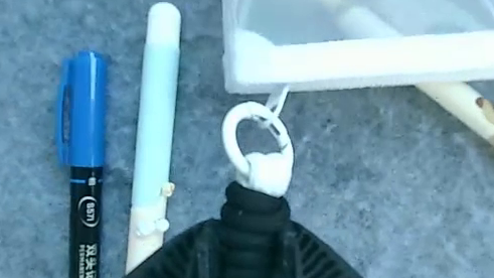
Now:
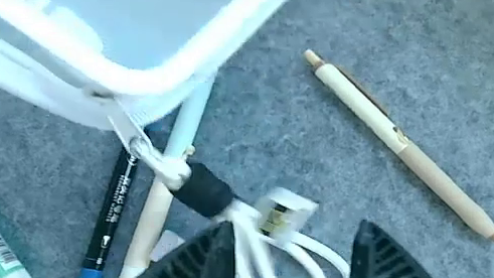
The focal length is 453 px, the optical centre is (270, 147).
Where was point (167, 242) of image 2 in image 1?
out of view
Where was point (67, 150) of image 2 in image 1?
[3, 209]
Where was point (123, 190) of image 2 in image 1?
[91, 263]
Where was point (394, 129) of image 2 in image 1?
[478, 102]
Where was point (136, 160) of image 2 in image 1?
[96, 215]
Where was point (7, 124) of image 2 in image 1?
out of view
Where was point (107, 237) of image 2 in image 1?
out of view
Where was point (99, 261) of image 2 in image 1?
out of view
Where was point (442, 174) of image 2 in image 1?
out of view
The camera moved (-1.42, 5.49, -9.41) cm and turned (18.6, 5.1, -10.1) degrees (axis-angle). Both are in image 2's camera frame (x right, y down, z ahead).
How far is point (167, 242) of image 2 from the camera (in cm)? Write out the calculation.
In image 1: out of view, so can't triangulate
Depth by eye ~ 22.6 cm
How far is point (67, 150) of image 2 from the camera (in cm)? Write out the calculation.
In image 1: (3, 209)
Lens distortion: small
Without the rotation = (3, 209) rotated by (-18.6, -5.1, 10.1) degrees = (-104, 318)
Disparity in x = -104 - 67 = -171 px
Pixels from centre = -104 - 270 = -374 px
Depth = (focal length * move right - pixels from centre * move ahead) / disparity = (453 * (-1.42) - (-374) * (-9.41)) / (-171) = (-643.26 - 3519.34) / (-171) = -4162.6 / (-171) = 24.3 cm
